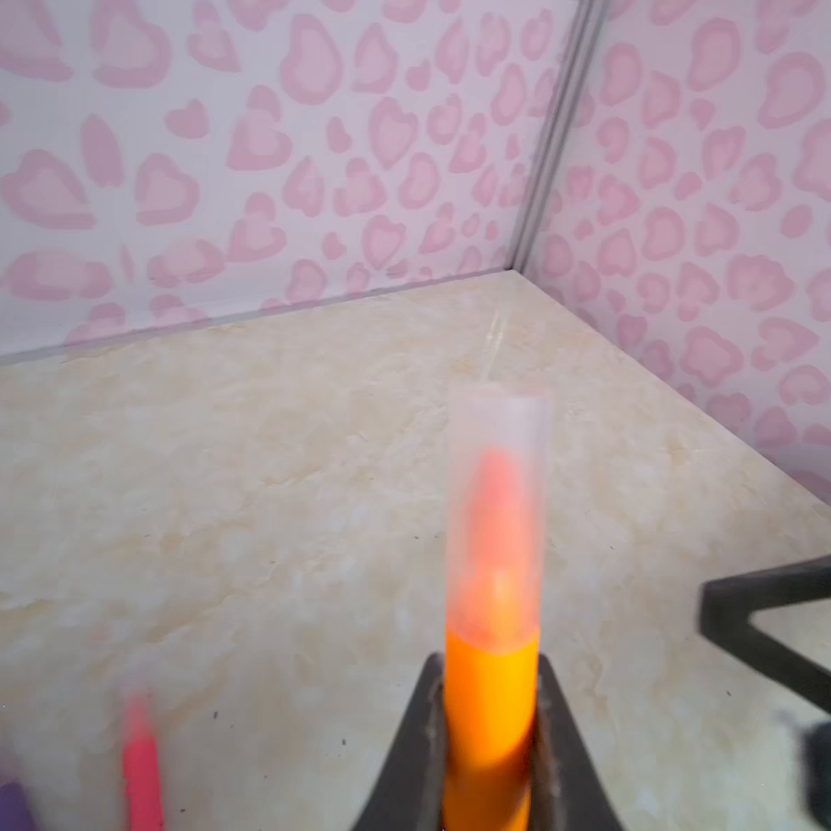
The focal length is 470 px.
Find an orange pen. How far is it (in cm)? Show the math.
Pixel: (503, 714)
Edges: (447, 606), (539, 611)
Span in the image = √((539 - 447)² + (611 - 606)²) = 92 px
True span ≈ 1.4 cm
Depth = focal length · true span / span in the image = 470 · 1.4 / 92 = 7.2 cm
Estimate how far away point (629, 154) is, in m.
0.70
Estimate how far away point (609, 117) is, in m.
0.70
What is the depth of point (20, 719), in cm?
25.4
